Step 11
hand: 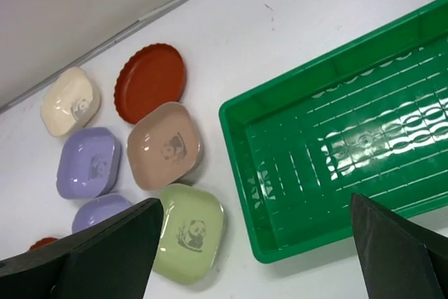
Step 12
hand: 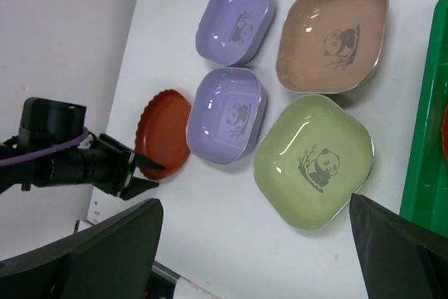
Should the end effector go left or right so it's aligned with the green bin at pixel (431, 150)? To grasp the green bin at pixel (431, 150), the jaws have to slide right.
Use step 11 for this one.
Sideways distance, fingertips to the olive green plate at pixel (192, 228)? In the left-right direction, the olive green plate at pixel (192, 228) is displaced from the claw by 11.8 cm to the left.
